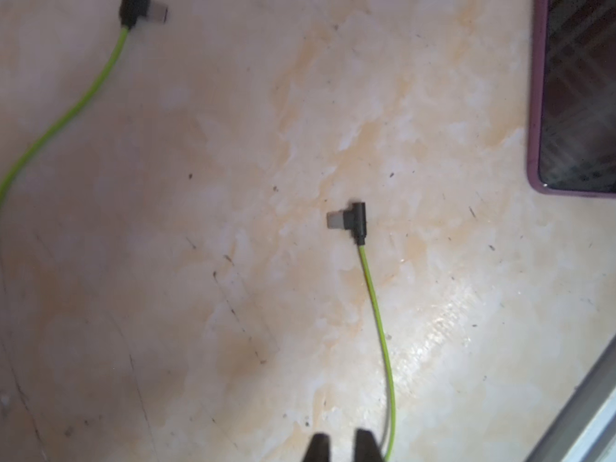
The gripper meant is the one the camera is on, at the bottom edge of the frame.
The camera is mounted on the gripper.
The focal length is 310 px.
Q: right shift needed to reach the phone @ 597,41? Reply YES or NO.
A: YES
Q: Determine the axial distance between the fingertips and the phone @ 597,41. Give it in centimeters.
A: About 14.6 cm.
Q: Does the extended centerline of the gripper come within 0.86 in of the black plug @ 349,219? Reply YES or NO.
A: NO
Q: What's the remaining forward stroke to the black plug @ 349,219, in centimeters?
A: 10.1 cm.
